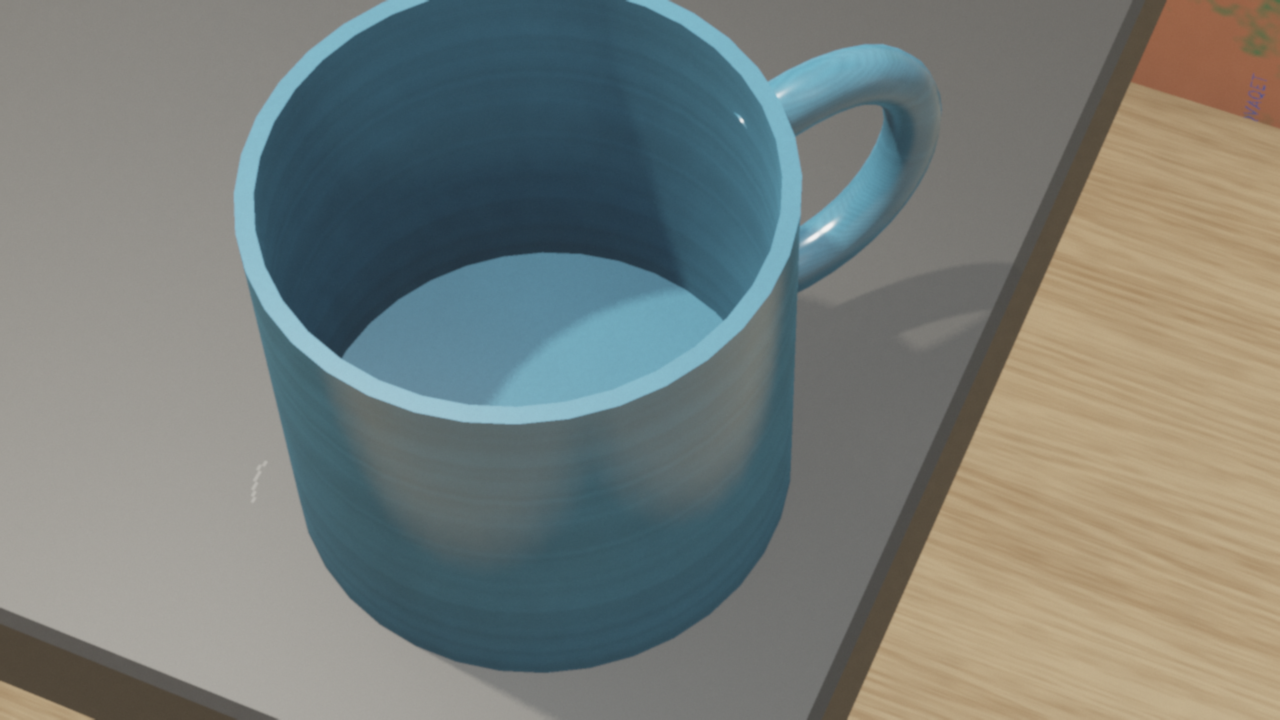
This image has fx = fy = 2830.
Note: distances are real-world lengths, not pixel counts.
- point (701,550) to point (819,110) straight line: 0.07 meters.
- point (553,394) camera range: 0.50 meters.
- depth at point (135,645): 0.48 meters.
- point (895,262) depth value: 0.52 meters.
- est. distance the mug seen at (546,281) to point (135,645): 0.10 meters.
- the mug seen at (546,281) range from camera: 0.51 meters.
